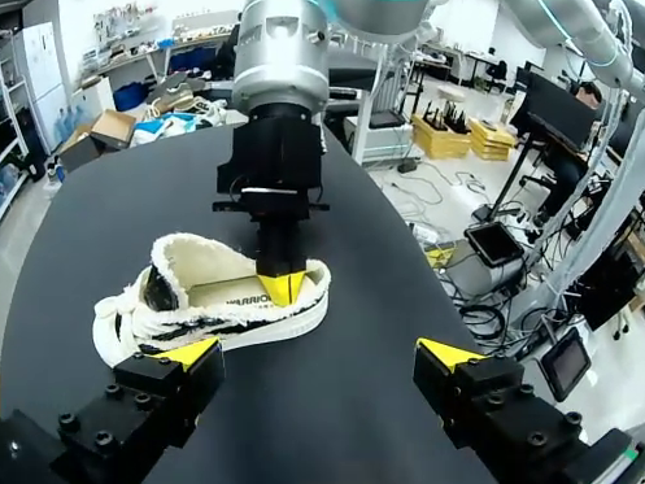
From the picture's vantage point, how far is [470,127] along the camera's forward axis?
2239mm

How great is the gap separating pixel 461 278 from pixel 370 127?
3.558 feet

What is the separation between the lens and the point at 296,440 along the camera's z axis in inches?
7.75

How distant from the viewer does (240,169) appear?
23.1cm

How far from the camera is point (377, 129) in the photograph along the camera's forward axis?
1.631 m

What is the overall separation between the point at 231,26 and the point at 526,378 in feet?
15.853

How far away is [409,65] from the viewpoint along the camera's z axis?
1520mm

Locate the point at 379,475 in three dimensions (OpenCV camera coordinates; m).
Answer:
(0.052, 0.208, 0.175)

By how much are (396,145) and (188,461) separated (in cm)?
193.6

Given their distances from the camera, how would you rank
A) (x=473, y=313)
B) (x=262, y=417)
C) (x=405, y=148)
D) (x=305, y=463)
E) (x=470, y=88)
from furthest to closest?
(x=470, y=88)
(x=405, y=148)
(x=473, y=313)
(x=262, y=417)
(x=305, y=463)

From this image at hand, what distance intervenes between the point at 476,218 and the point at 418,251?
1554mm

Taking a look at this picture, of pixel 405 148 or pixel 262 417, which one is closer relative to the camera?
pixel 262 417

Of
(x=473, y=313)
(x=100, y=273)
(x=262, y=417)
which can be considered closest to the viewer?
(x=262, y=417)

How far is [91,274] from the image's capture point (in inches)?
11.36

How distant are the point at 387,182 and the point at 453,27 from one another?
5.058 metres

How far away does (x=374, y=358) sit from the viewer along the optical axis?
25.5 centimetres

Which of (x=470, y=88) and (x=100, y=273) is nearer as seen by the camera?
(x=100, y=273)

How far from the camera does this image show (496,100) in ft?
13.242

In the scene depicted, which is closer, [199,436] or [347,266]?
[199,436]

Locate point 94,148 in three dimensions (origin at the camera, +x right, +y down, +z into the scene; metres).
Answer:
(-1.054, -0.439, 0.885)

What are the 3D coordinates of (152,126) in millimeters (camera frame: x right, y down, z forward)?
(-748, -514, 965)

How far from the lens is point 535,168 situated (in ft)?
7.594

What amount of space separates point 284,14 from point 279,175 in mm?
161
